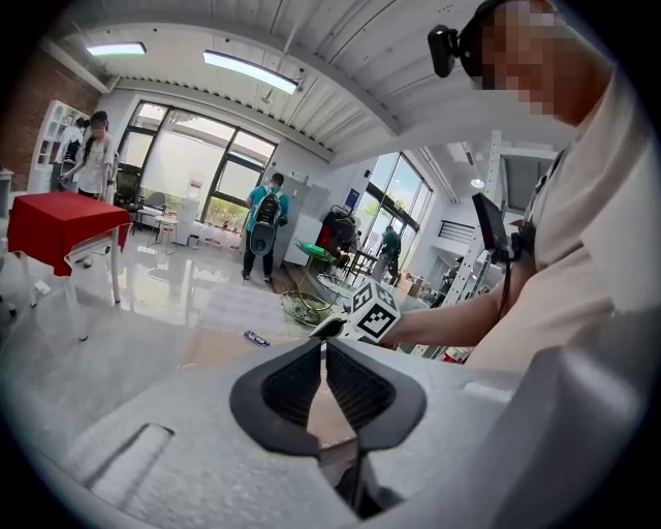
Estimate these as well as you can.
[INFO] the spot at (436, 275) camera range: 6.203 m
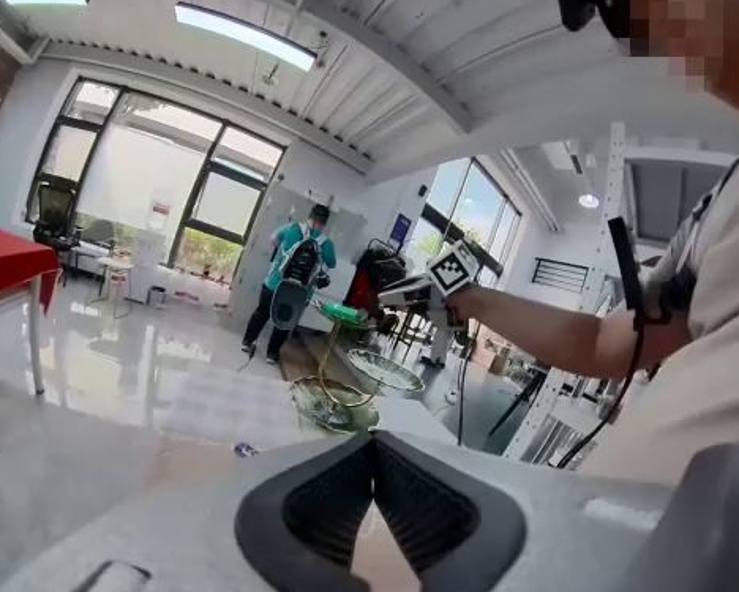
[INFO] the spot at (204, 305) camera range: 2.694 m
